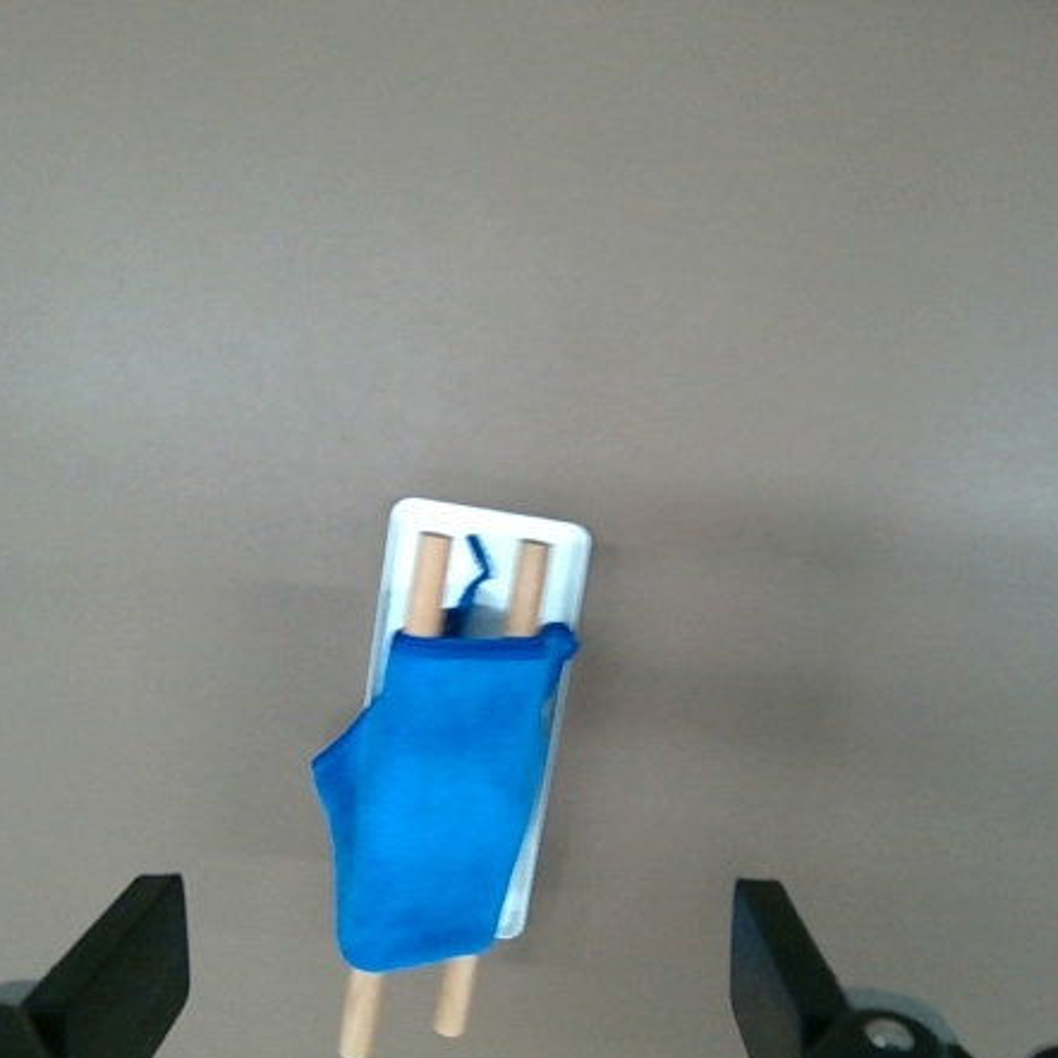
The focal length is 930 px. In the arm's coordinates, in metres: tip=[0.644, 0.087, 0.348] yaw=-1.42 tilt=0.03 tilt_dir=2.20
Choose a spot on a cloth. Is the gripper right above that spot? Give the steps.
Cloth: pixel (427, 783)
Where the gripper would land: (505, 678)
Error right in the image ≈ -0.034 m
Error up in the image ≈ -0.044 m
Image right, in the arm's axes = (cos(yaw), sin(yaw)) = (cos(-1.42), sin(-1.42)) = (0.150, -0.989)
Image up, in the arm's axes = (-sin(yaw), cos(yaw)) = (0.989, 0.150)
Move = error right × image right + error up × image up = -0.034 × (0.150, -0.989) + (-0.044) × (0.989, 0.150) = (-0.049, 0.027) m
New position = tip + move = (0.644, 0.087) + (-0.049, 0.027) = (0.595, 0.114) m
Distance to move = √((-0.049)² + 0.027²) = 0.056 m
Lined up (within 0.02 m)? 0.056 ≥ 0.02, so no
